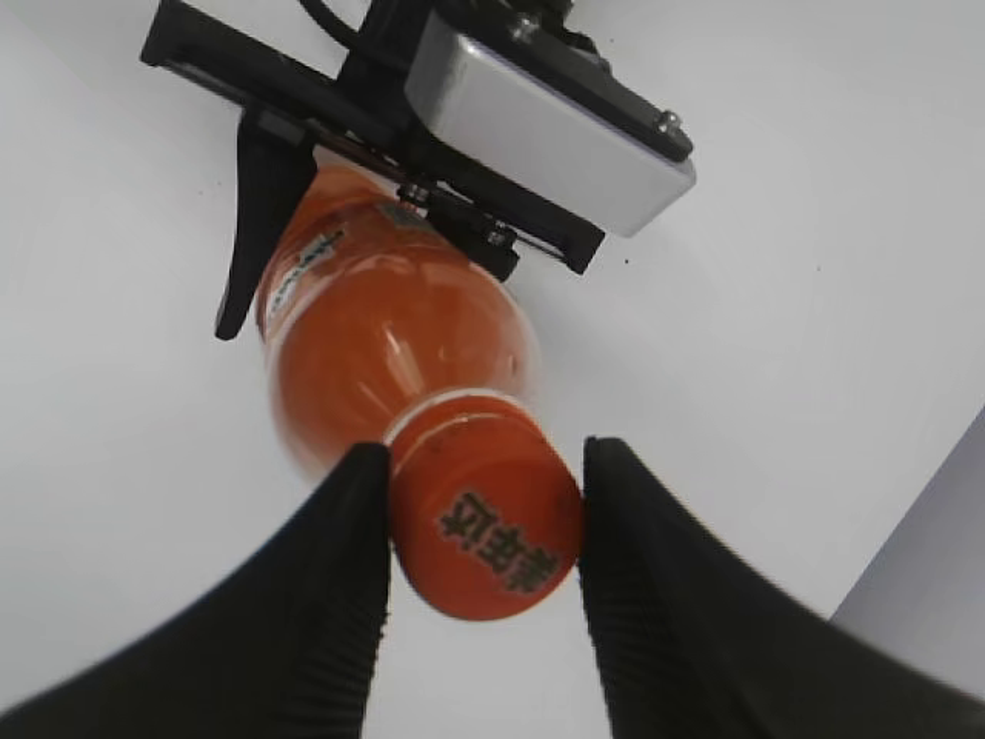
Is the cap near (490,522) less than 0.85 inches from the gripper's fingertips?
yes
